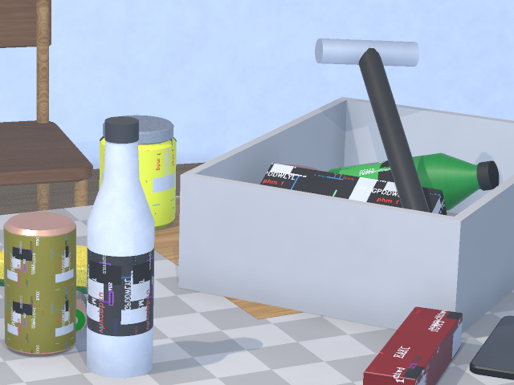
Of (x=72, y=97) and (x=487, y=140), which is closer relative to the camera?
(x=487, y=140)

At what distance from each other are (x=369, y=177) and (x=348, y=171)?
31mm

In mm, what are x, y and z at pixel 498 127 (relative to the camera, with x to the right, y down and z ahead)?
(275, -74, 2178)

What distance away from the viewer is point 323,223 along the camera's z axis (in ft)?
6.11

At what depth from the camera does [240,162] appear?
6.627ft

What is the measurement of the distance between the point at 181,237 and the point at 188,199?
43 mm

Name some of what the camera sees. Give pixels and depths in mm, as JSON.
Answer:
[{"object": "bottle", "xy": [120, 261], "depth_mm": 1686}, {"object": "hammer", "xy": [382, 103], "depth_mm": 1995}]

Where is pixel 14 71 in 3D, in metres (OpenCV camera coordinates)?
(-0.698, -0.347, 5.500)

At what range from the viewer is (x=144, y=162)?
2108 mm

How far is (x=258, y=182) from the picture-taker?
2.07 m

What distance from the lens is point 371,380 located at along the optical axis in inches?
65.01

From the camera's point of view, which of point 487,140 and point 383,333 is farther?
point 487,140

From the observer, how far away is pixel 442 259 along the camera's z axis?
1.81 meters

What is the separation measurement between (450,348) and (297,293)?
193 millimetres

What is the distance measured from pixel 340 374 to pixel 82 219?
532 millimetres

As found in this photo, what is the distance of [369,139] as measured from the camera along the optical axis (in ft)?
7.39

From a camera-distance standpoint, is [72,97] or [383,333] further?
[72,97]

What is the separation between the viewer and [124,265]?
1.69 meters
